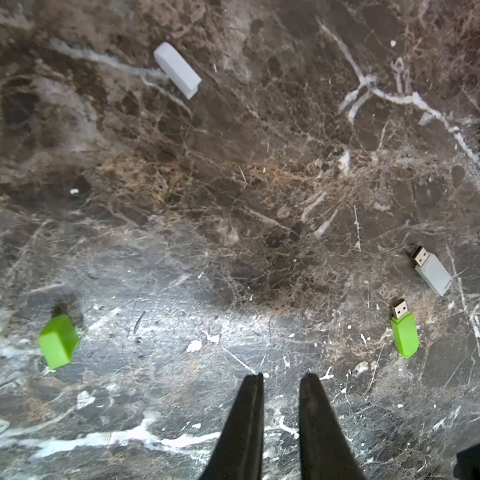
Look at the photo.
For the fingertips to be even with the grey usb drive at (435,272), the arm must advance 0.134 m.
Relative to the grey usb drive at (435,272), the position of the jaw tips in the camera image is lower.
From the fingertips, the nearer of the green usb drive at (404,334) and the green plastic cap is the green plastic cap.
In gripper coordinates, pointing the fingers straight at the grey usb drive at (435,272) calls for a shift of 0.132 m to the right and 0.047 m down.
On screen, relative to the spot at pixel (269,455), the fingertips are higher.
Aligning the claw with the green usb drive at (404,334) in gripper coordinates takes 0.107 m to the right and 0.093 m down.
